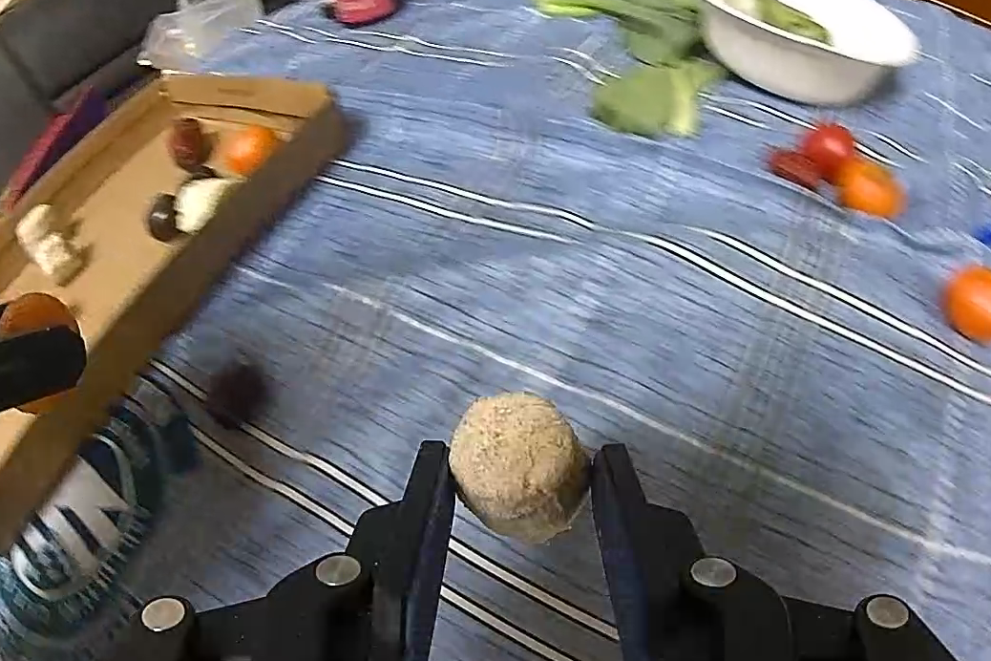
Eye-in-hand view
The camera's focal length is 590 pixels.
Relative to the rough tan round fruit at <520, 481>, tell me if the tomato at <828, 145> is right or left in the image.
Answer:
right
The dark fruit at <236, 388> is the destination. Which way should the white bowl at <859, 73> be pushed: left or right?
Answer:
left
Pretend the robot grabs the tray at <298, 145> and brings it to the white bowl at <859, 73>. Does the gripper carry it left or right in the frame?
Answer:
right
